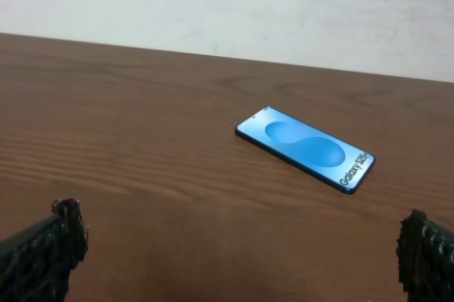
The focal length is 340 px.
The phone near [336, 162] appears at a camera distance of 0.370 m.
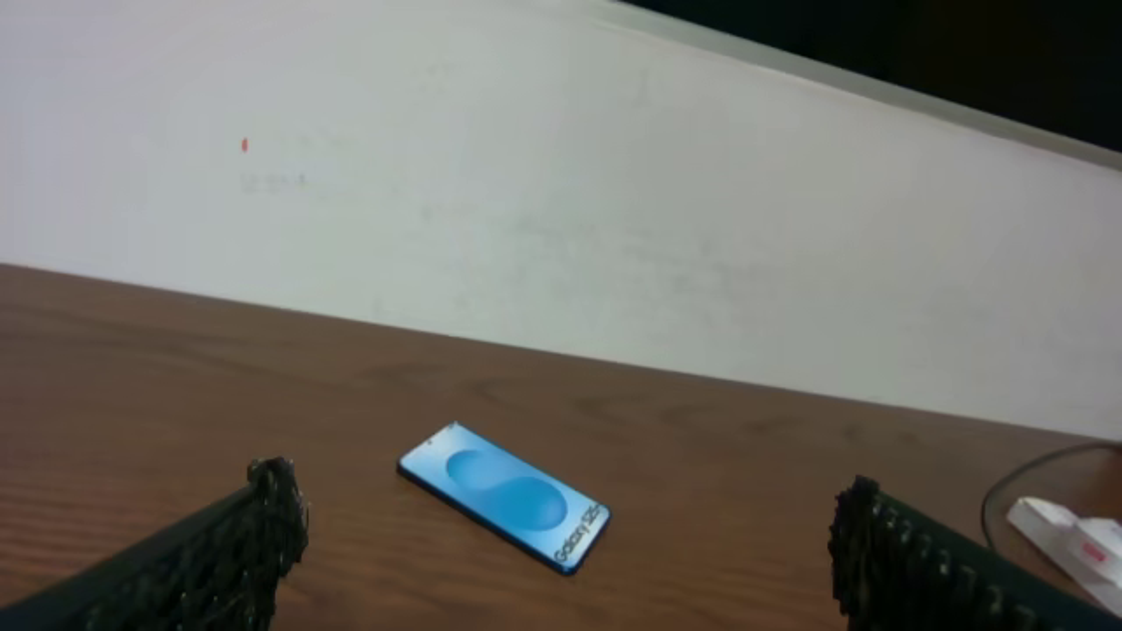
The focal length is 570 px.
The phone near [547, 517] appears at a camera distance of 0.411 m.
